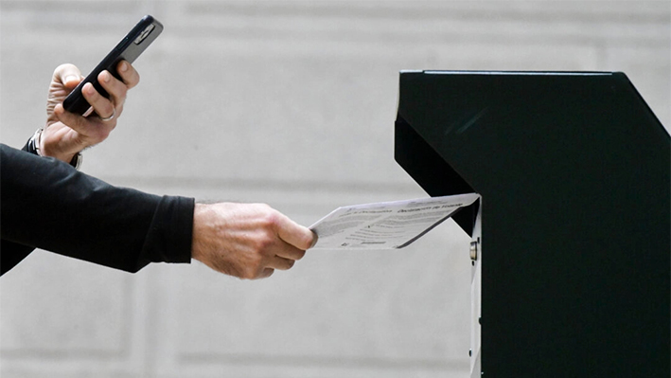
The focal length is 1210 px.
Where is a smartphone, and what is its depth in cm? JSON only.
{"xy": [114, 60], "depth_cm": 141.1}
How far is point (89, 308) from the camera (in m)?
2.088
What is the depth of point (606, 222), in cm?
109.1
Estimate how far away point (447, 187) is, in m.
1.315
